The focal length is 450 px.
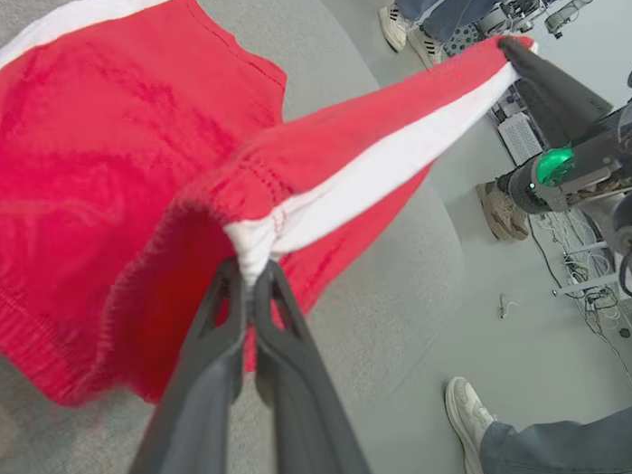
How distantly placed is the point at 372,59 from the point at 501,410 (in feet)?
4.425

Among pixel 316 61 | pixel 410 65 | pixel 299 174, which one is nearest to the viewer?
pixel 299 174

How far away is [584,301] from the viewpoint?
265.0cm

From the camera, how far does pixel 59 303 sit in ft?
0.521

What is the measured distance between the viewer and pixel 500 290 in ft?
5.673

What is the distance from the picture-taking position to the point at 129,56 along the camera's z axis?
236 millimetres

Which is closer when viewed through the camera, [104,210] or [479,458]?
[104,210]

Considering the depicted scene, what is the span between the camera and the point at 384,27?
2.099m

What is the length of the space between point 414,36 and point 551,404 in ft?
5.677

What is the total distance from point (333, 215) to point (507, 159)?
9.244 ft

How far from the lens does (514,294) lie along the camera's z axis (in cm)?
183.3

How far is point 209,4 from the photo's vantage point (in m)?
0.376

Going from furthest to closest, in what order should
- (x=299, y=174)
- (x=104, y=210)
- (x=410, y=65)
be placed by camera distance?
(x=410, y=65) → (x=104, y=210) → (x=299, y=174)

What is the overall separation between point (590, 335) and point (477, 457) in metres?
1.767

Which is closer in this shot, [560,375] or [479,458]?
[479,458]

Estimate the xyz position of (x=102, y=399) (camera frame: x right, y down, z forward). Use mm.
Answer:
(-90, 70, 172)

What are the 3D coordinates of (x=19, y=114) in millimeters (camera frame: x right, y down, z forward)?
(-130, -55, 174)

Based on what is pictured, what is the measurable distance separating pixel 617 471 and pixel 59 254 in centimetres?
95.4

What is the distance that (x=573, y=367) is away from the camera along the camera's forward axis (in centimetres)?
203.6

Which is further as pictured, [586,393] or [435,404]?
[586,393]

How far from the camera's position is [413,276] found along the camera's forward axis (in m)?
0.469

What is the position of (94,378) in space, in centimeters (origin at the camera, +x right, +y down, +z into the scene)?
(-8.5, 5.5, 15.5)

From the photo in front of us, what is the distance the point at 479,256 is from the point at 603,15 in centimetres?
227.1
